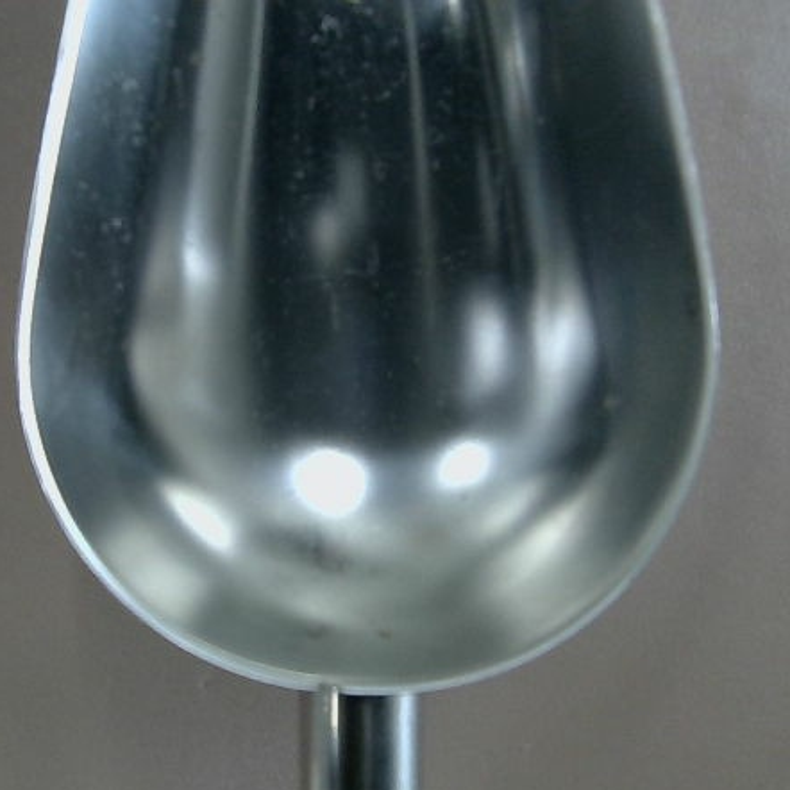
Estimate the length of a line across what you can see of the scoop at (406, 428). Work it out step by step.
Actual size ~ 13.1 cm
Edges: (25, 428), (705, 428)
Size in pixels = 705 - 25 = 680 px
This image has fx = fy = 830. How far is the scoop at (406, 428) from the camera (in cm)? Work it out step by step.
Distance = focal length * actual size / size in pixels = 830 * 13.1 / 680 = 16.0 cm
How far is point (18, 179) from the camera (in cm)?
19.2
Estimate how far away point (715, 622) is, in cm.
22.7
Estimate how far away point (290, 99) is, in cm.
15.4
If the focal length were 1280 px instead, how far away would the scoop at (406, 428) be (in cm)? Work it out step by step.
Distance = focal length * actual size / size in pixels = 1280 * 13.1 / 680 = 24.7 cm
